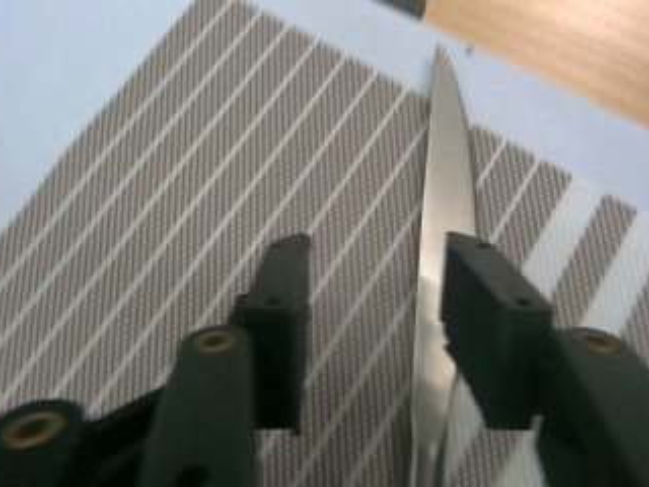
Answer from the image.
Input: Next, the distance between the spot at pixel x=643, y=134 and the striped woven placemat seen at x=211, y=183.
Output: 5.7 inches.
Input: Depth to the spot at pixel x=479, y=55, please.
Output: 6.1 inches.
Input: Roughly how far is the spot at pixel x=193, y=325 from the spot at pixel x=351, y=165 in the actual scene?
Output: 2.9 inches.
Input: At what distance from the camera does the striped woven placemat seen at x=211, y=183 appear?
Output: 5.9 inches.
